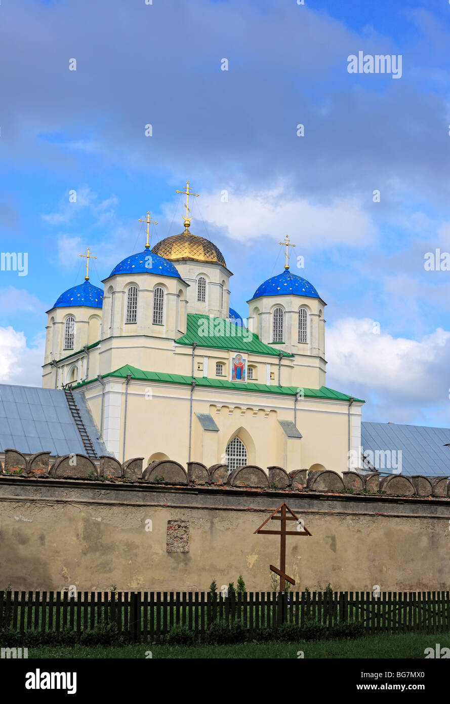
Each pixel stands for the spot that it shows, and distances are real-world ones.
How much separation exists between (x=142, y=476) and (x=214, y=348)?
2601 cm

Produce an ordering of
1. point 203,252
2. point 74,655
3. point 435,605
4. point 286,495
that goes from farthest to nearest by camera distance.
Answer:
point 203,252 > point 286,495 > point 435,605 > point 74,655

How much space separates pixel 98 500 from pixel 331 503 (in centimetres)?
588

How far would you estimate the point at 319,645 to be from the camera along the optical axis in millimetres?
13938

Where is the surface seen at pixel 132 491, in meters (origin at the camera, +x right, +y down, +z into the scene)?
(-2.09, 3.16, 18.86)

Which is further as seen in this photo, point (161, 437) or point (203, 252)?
point (203, 252)

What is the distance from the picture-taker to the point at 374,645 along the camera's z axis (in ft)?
46.2

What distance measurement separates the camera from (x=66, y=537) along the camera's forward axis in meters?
18.1

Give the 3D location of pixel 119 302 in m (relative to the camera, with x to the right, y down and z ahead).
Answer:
(-5.62, -2.62, 44.16)

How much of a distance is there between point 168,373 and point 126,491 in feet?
81.7

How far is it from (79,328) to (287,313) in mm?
12920

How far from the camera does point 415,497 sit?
21.6m

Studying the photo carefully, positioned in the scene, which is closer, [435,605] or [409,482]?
[435,605]

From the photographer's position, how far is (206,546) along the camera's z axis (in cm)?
1920

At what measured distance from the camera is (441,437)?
51.9m

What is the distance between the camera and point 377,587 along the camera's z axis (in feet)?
68.0

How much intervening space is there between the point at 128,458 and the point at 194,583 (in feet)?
69.7

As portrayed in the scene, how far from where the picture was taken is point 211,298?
5053 centimetres

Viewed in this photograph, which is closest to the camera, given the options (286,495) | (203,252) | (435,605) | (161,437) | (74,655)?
(74,655)

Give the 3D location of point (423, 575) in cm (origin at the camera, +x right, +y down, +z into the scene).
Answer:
(510, 572, 2130)

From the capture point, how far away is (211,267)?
51.0 metres

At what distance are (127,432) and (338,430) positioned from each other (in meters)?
12.4

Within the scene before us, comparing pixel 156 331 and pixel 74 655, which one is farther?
pixel 156 331
